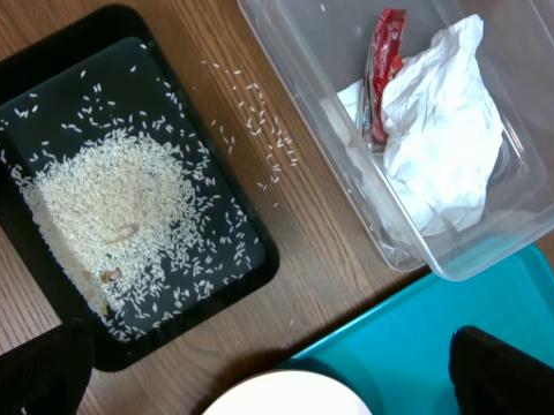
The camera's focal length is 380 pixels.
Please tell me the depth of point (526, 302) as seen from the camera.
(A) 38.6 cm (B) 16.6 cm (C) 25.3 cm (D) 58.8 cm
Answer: (A) 38.6 cm
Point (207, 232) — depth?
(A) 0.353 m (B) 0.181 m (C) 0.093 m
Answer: (A) 0.353 m
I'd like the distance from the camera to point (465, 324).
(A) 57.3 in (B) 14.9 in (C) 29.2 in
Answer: (B) 14.9 in
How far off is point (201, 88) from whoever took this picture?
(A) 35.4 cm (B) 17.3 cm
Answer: (A) 35.4 cm
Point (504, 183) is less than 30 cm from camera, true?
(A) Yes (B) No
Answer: (B) No
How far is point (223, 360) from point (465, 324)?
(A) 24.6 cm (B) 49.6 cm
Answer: (A) 24.6 cm
